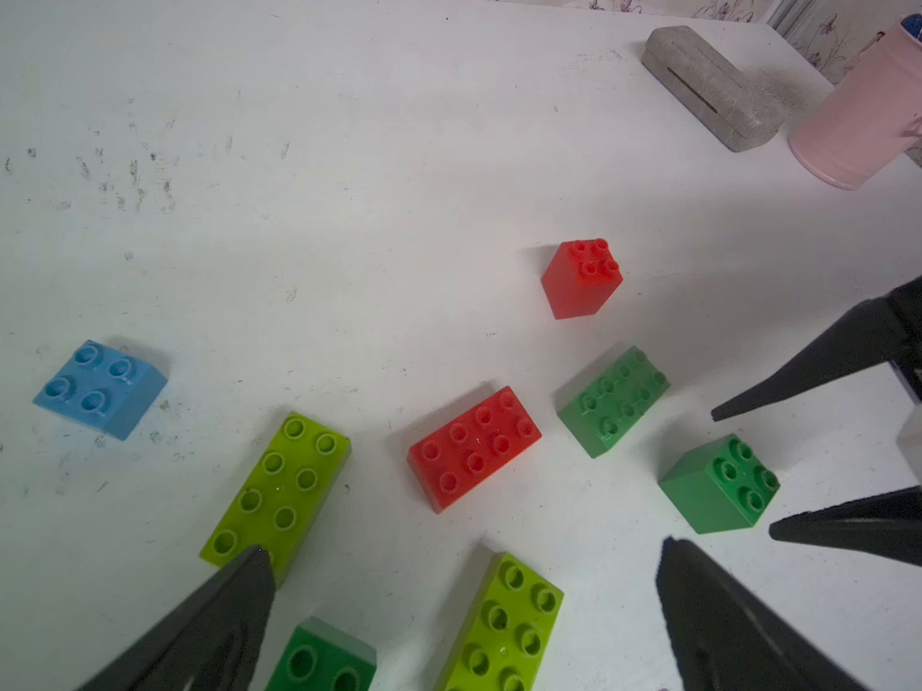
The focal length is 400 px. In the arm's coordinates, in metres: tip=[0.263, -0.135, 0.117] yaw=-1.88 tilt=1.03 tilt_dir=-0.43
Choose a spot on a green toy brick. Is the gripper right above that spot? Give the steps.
Green toy brick: pixel (720, 487)
Going straight down, the gripper lands at: (425, 580)
Offset right in the image ≈ 0.137 m
Offset up in the image ≈ 0.037 m
Image right, in the arm's axes = (cos(yaw), sin(yaw)) = (cos(-1.88), sin(-1.88)) = (-0.304, -0.953)
Image up, in the arm's axes = (-sin(yaw), cos(yaw)) = (0.953, -0.304)
Move = offset right × image right + offset up × image up = 0.137 × (-0.304, -0.953) + 0.037 × (0.953, -0.304) = (-0.006, -0.142) m
Target = tip + move = (0.263, -0.135) + (-0.006, -0.142) = (0.257, -0.277) m
Length of the move = √((-0.006)² + (-0.142)²) = 0.142 m
Lined up (within 0.02 m)? 0.142 ≥ 0.02, so no
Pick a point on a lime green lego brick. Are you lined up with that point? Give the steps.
Lime green lego brick: pixel (502, 640)
Going straight down, the gripper lands at: (425, 580)
Offset right in the image ≈ 0.031 m
Offset up in the image ≈ -0.021 m
Image right, in the arm's axes = (cos(yaw), sin(yaw)) = (cos(-1.88), sin(-1.88)) = (-0.304, -0.953)
Image up, in the arm's axes = (-sin(yaw), cos(yaw)) = (0.953, -0.304)
Move = offset right × image right + offset up × image up = 0.031 × (-0.304, -0.953) + (-0.021) × (0.953, -0.304) = (-0.029, -0.023) m
Target = tip + move = (0.263, -0.135) + (-0.029, -0.023) = (0.234, -0.158) m
Length of the move = √((-0.029)² + (-0.023)²) = 0.037 m
Lined up (within 0.02 m)? 0.037 ≥ 0.02, so no
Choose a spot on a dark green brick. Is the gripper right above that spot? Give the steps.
Dark green brick: pixel (328, 665)
Going straight down, the gripper lands at: (425, 580)
Offset right in the image ≈ -0.036 m
Offset up in the image ≈ -0.025 m
Image right, in the arm's axes = (cos(yaw), sin(yaw)) = (cos(-1.88), sin(-1.88)) = (-0.304, -0.953)
Image up, in the arm's axes = (-sin(yaw), cos(yaw)) = (0.953, -0.304)
Move = offset right × image right + offset up × image up = -0.036 × (-0.304, -0.953) + (-0.025) × (0.953, -0.304) = (-0.013, 0.042) m
Target = tip + move = (0.263, -0.135) + (-0.013, 0.042) = (0.250, -0.093) m
Length of the move = √((-0.013)² + 0.042²) = 0.044 m
Lined up (within 0.02 m)? 0.044 ≥ 0.02, so no
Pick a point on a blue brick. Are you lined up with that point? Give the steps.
Blue brick: pixel (106, 385)
Going straight down, the gripper lands at: (425, 580)
Offset right in the image ≈ -0.149 m
Offset up in the image ≈ 0.070 m
Image right, in the arm's axes = (cos(yaw), sin(yaw)) = (cos(-1.88), sin(-1.88)) = (-0.304, -0.953)
Image up, in the arm's axes = (-sin(yaw), cos(yaw)) = (0.953, -0.304)
Move = offset right × image right + offset up × image up = -0.149 × (-0.304, -0.953) + 0.070 × (0.953, -0.304) = (0.112, 0.121) m
Target = tip + move = (0.263, -0.135) + (0.112, 0.121) = (0.375, -0.014) m
Length of the move = √(0.112² + 0.121²) = 0.165 m
Lined up (within 0.02 m)? 0.165 ≥ 0.02, so no
